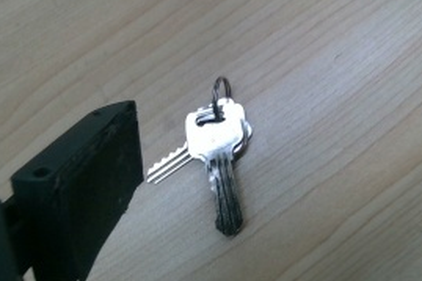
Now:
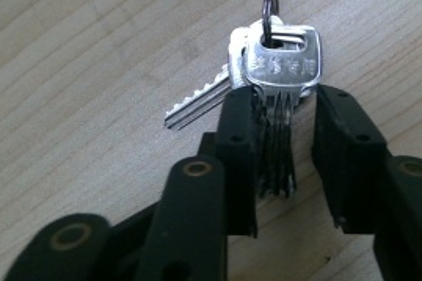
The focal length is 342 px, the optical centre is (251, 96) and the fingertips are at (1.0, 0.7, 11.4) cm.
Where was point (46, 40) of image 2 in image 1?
[67, 118]
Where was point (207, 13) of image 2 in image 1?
[181, 96]
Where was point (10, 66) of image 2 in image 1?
[41, 137]
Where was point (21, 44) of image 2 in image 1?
[50, 121]
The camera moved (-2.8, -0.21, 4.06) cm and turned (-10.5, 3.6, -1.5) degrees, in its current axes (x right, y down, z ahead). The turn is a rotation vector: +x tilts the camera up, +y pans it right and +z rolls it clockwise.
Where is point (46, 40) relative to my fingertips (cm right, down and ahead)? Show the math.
In image 1: (67, 118)
Lens distortion: small
With the camera's turn undone = (67, 118) rotated by (10.5, -3.6, 1.5) degrees = (37, 49)
Disparity in x = 37 − 46 = -9 px, too small to triangulate
Depth by eye ≈ 12.0 cm
Right of the camera = (x − centre x) × depth / focal length = (46 − 251) × 12.0 / 342 = -7.2 cm
Down from the camera = (y − centre y) × depth / focal length = (40 − 96) × 12.0 / 342 = -2.0 cm
From the fingertips = (right, down, depth) − fingertips = (-7.2, -2.0, 12.0) − (1.0, 0.7, 11.4) = (-8.2, -2.7, 0.6) cm
Between the fingers? no
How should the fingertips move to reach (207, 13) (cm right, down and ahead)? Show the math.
In image 1: (181, 96)
Lens distortion: small
With the camera's turn undone = (181, 96) rotated by (10.5, -3.6, 1.5) degrees = (158, 30)
Disparity in x = 158 − 207 = -49 px
Pixels from centre = 158 − 251 = -93 px
Depth = (focal length × move right − pixels from centre × move ahead) / disparity = (342 × (-2.8) − (-93) × 4.06) / (-49) = (-957.6 − (-377.58)) / (-49) = -580.02 / (-49) = 11.8 cm
Right of the camera = (x − centre x) × depth / focal length = (207 − 251) × 11.8 / 342 = -1.5 cm
Down from the camera = (y − centre y) × depth / focal length = (13 − 96) × 11.8 / 342 = -2.9 cm
From the fingertips = (right, down, depth) − fingertips = (-1.5, -2.9, 11.8) − (1.0, 0.7, 11.4) = (-2.5, -3.6, 0.4) cm
Between the fingers? no
